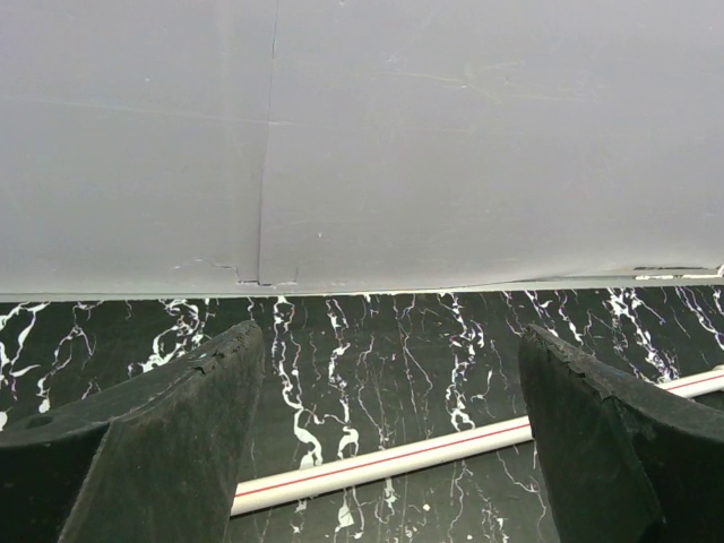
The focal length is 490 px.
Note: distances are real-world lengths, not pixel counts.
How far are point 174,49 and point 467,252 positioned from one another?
0.388 metres

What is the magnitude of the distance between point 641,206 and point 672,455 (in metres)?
0.636

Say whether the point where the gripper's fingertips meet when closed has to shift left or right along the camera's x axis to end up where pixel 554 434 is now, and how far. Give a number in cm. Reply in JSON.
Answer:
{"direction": "right", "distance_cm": 3.7}

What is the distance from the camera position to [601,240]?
0.644m

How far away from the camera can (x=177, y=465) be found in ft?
0.308

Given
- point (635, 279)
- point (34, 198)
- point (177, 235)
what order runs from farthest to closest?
point (635, 279) → point (177, 235) → point (34, 198)

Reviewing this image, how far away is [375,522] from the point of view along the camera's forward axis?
0.452 meters

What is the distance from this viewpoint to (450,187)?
51.6 centimetres

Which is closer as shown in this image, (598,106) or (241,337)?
(241,337)

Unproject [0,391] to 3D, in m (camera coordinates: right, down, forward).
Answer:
(-0.336, 0.112, 0.475)

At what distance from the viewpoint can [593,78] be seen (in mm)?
441

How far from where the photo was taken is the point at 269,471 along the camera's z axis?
1.530 ft

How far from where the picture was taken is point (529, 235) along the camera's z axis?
60.6 cm

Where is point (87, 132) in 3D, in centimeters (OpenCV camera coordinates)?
(-22.0, -11.2, 40.9)

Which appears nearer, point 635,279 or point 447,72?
point 447,72

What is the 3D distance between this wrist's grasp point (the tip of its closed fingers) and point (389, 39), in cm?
30.6

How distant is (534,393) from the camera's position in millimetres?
127

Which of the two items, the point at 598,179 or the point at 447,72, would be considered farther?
the point at 598,179

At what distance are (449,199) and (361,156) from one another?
0.120m

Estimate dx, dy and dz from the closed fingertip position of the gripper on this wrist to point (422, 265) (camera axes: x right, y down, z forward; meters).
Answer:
(0.068, -0.027, 0.462)

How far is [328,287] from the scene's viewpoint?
603mm

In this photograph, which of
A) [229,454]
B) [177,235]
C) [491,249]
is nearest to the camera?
[229,454]

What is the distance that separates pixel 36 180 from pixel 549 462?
1.558 ft

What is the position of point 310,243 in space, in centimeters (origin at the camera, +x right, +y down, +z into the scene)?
(-5.6, -3.1, 54.7)

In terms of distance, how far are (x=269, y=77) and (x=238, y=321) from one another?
0.277 m

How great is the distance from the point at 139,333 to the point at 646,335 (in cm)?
63.8

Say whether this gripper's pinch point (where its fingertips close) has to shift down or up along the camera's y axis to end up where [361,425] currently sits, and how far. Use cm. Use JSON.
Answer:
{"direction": "down", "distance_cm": 14.1}
